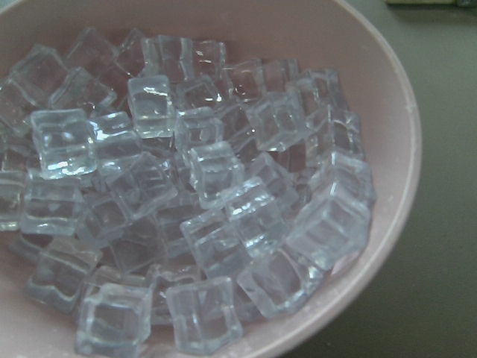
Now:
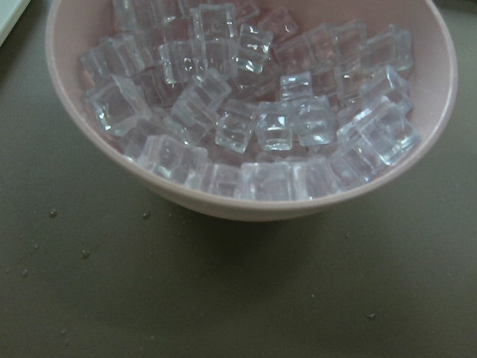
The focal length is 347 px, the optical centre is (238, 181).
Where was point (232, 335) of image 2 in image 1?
out of view
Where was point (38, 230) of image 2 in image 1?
out of view
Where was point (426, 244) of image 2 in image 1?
hidden
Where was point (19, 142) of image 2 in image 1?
out of view
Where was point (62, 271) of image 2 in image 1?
out of view
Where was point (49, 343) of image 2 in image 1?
out of view
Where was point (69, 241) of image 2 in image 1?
out of view
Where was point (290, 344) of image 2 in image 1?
out of view
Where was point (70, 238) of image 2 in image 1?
out of view
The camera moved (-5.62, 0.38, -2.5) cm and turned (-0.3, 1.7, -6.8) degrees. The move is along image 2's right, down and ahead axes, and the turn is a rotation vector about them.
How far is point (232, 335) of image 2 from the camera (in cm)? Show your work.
Match in image 1: out of view, so can't triangulate
Estimated depth ≈ 19.8 cm
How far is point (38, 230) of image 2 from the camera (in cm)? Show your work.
Match in image 1: out of view, so can't triangulate
Estimated depth ≈ 21.7 cm
